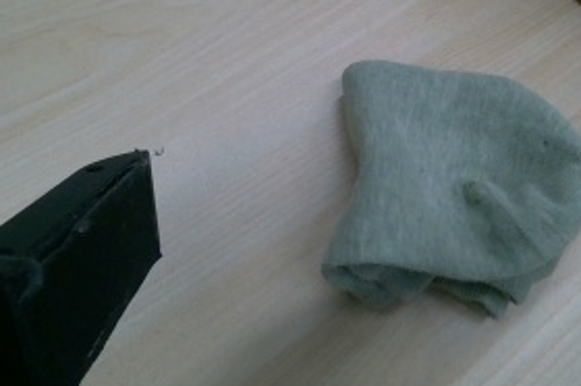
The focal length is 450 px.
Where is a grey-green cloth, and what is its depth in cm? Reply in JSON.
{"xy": [463, 221], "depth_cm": 13.5}
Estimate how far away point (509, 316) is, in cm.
15.1
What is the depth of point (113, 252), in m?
0.073
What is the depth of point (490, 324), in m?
0.149
